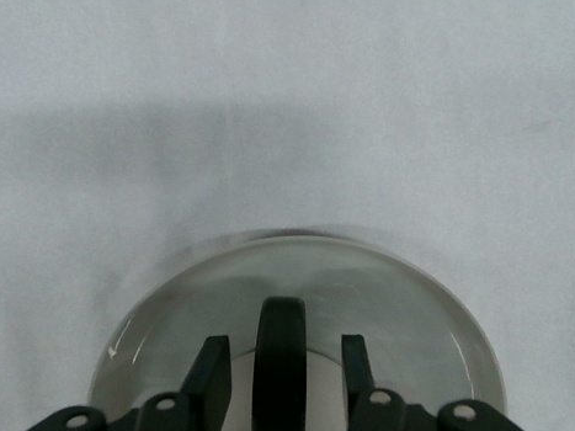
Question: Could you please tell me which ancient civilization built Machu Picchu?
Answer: Machu Picchu was built by the Inca in the fifteenth century.

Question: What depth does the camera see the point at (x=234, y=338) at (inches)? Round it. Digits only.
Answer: 9

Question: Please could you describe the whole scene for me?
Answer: A glossy, pale gray dish sits on a plain, whitish surface, partly cut off by the bottom of the photo. Black gripper parts reach in over it from the lower edge. A soft shadow falls across the surface on the left.

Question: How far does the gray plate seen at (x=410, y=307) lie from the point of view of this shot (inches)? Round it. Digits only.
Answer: 8

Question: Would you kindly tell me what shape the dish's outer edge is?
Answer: Round.

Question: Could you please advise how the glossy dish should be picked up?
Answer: Grip it gently by the rim.

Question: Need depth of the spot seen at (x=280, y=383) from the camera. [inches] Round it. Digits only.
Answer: 6

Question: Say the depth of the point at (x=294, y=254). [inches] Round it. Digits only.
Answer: 8

